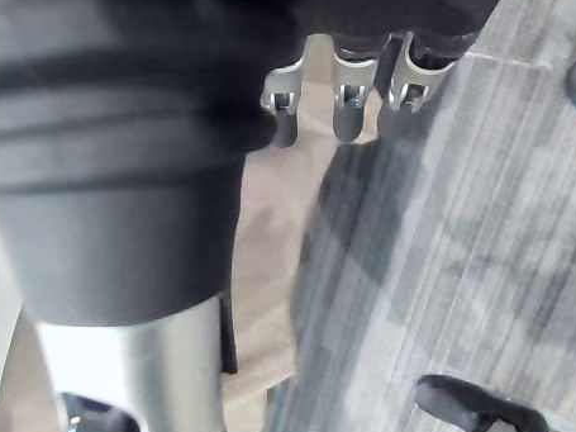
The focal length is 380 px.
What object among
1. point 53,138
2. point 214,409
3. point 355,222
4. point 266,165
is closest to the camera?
point 53,138

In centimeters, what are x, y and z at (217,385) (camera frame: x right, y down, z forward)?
(-1.6, 3.9, 8.9)

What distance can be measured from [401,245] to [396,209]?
0.06 meters

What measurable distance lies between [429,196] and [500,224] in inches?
4.30

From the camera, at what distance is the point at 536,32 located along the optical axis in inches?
21.63

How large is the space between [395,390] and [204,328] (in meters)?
0.63

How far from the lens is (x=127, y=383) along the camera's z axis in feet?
0.22

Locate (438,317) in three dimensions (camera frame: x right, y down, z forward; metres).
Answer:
(0.237, 0.160, 0.592)

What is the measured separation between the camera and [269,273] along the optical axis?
0.39 m

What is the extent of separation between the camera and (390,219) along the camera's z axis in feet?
2.04

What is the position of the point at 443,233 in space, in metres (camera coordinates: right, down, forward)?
(0.244, 0.028, 0.590)

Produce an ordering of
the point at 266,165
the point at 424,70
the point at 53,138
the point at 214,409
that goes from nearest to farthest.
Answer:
the point at 53,138 → the point at 214,409 → the point at 424,70 → the point at 266,165

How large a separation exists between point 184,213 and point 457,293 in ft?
1.97

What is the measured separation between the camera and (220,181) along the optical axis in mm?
64

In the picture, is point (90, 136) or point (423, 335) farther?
point (423, 335)

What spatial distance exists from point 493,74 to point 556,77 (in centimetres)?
8.3

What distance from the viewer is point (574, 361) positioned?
52.0cm

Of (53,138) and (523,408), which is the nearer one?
(53,138)

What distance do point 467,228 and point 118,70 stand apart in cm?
60.7

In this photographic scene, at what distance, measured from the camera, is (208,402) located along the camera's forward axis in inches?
3.33

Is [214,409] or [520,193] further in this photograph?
[520,193]

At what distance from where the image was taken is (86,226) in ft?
0.19

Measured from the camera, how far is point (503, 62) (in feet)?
1.86
